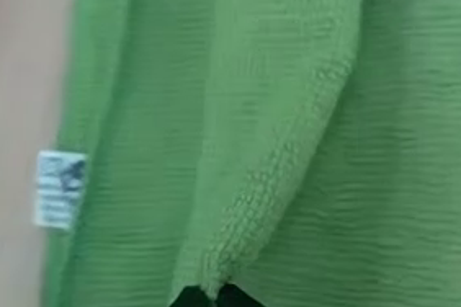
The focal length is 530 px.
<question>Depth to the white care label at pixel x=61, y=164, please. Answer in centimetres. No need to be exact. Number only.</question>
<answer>14</answer>
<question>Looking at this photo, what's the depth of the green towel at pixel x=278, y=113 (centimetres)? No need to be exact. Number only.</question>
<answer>12</answer>
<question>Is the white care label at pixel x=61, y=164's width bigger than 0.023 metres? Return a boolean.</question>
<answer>false</answer>
